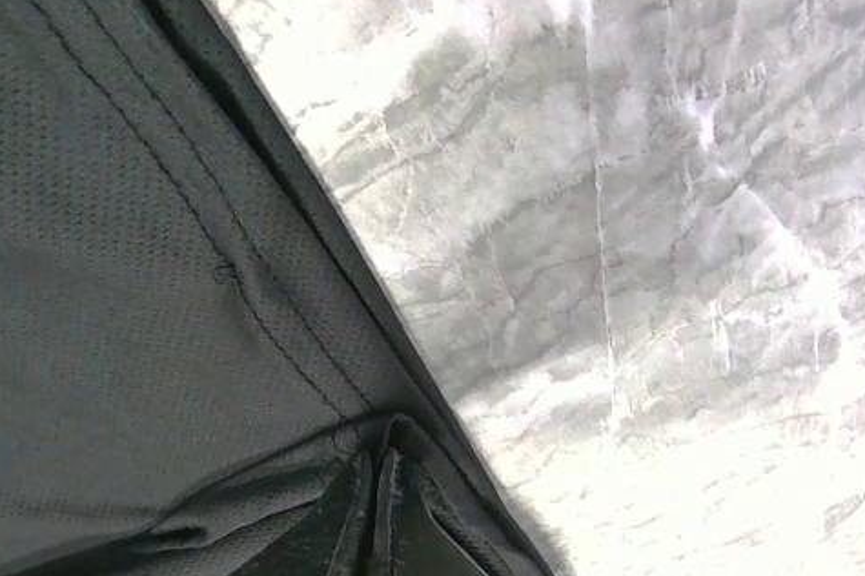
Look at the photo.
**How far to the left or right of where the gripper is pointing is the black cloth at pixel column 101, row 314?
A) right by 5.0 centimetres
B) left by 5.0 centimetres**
B)

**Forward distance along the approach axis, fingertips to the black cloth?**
1.1 centimetres.

